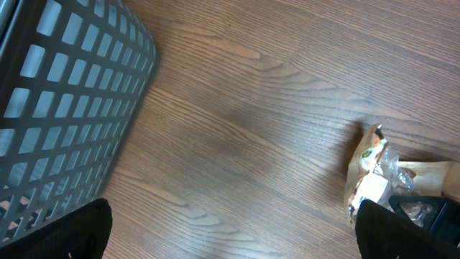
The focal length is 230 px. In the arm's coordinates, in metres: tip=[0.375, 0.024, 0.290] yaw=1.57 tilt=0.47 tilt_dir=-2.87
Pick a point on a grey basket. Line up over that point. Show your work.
Grey basket: pixel (80, 57)
Spot straight below the gripper: (254, 149)
Offset right in the picture: about -0.171 m
Offset up in the picture: about 0.105 m
Picture right, in the arm's axes = (cos(yaw), sin(yaw)) = (cos(1.57), sin(1.57)) = (0.001, 1.000)
Picture up, in the arm's axes = (-sin(yaw), cos(yaw)) = (-1.000, 0.001)
Move = offset right * picture right + offset up * picture up = -0.171 * (0.001, 1.000) + 0.105 * (-1.000, 0.001) = (-0.105, -0.171) m
Target = tip + move = (0.375, 0.024) + (-0.105, -0.171) = (0.270, -0.147) m
Distance to move = sqrt((-0.105)^2 + (-0.171)^2) = 0.201 m
Lined up already (within 0.02 m)? 0.201 >= 0.02, so no
